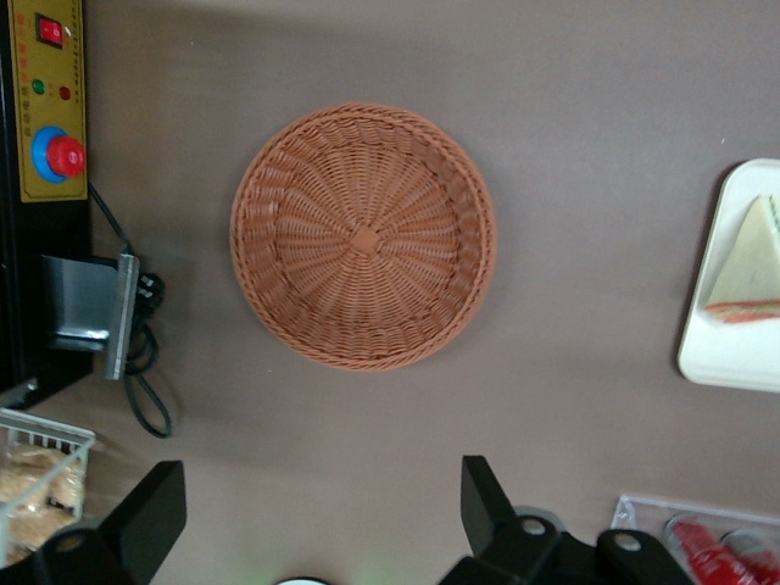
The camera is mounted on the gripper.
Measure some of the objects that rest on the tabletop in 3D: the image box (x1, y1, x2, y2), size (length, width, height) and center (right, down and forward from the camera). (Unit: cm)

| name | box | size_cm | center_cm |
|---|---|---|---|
| round wicker basket | [232, 104, 496, 370] | [28.5, 28.3, 6.1] | [-3.0, -5.8, 54.6] |

